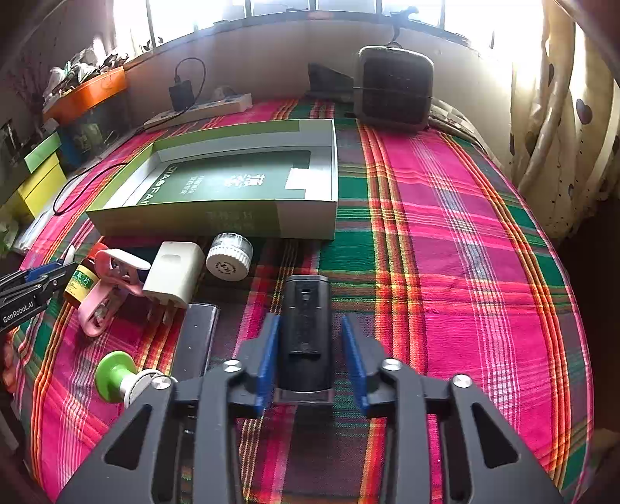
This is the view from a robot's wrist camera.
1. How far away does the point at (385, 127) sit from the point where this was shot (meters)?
~0.309m
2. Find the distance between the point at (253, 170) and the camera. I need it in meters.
~0.227m
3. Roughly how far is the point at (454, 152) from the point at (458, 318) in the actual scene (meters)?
~0.272m
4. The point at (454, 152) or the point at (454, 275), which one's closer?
The point at (454, 275)
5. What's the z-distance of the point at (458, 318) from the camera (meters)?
~0.124m
